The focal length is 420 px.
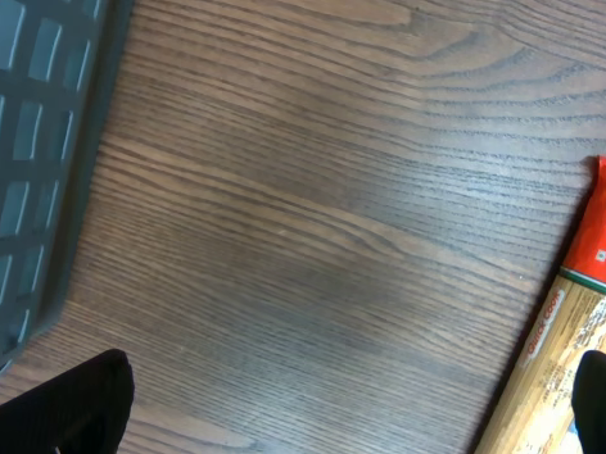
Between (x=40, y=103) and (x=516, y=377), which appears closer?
(x=40, y=103)

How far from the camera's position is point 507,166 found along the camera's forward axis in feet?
0.769

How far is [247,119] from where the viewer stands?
0.259 meters

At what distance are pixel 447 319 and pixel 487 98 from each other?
0.444ft

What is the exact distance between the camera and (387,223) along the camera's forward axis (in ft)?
0.821

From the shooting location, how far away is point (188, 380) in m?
0.284

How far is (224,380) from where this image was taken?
0.917 feet

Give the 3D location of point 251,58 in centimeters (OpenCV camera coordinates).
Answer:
(-3.1, -10.2, 25.5)

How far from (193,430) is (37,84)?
0.224m

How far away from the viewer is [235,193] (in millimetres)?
265

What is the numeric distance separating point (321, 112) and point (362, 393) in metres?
0.178

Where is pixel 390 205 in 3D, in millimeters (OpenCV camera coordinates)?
(53, -13, 249)

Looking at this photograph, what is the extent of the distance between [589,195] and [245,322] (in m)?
0.224

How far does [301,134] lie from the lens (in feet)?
0.834

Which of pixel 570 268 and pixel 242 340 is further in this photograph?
pixel 242 340

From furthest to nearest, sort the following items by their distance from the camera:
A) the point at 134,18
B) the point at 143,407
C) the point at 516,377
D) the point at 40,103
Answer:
the point at 143,407
the point at 134,18
the point at 516,377
the point at 40,103

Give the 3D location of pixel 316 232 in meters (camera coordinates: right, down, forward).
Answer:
(0.009, 0.004, 0.258)

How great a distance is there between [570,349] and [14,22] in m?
0.299

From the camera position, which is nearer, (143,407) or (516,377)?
(516,377)

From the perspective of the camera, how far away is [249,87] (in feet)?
0.844

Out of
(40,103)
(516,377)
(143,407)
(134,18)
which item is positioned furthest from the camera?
(143,407)

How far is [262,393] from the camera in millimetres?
276

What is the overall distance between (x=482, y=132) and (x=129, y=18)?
0.223m
